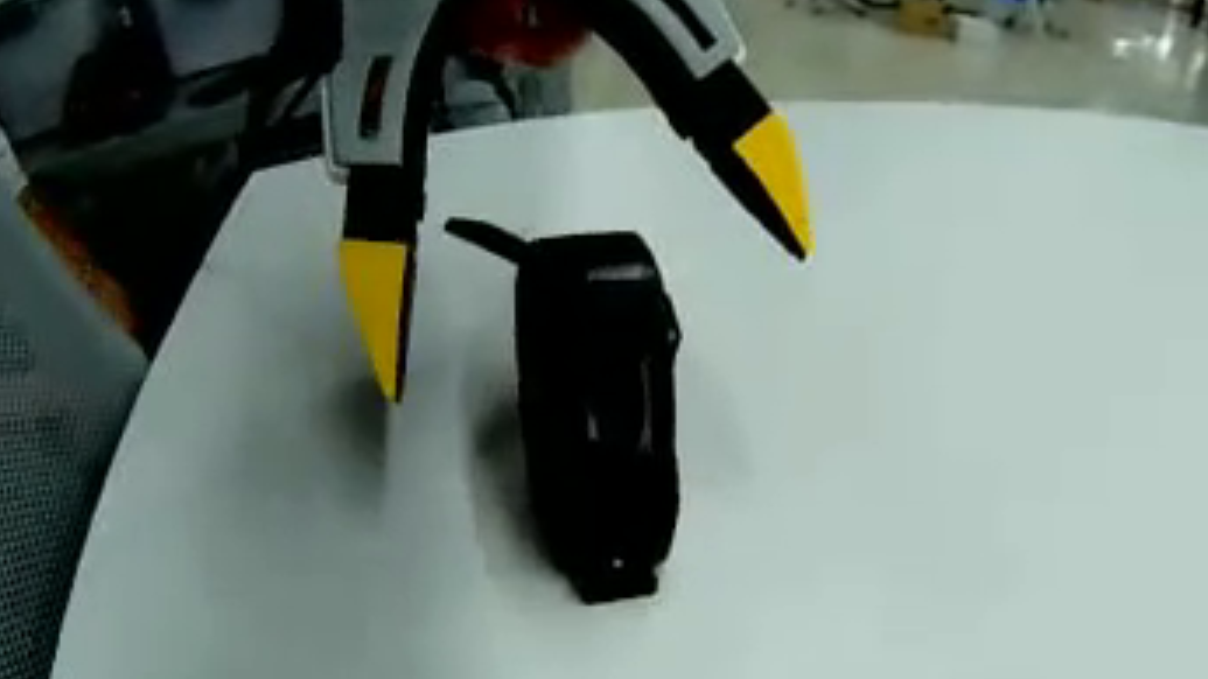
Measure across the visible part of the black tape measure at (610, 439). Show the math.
Physical size ≈ 10.5 cm
Edges: (551, 239), (654, 584)
Size in pixels = √((654 - 551)² + (584 - 239)²) = 360 px
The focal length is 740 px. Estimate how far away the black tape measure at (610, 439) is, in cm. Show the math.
Distance from the camera = focal length × physical size / size in pixels = 740 × 10.5 / 360 = 21.6 cm
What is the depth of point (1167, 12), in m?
4.339
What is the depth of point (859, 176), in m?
0.429
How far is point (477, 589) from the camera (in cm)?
20.8
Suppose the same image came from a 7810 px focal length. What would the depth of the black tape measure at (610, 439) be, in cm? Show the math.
Distance from the camera = focal length × physical size / size in pixels = 7810 × 10.5 / 360 = 227.8 cm
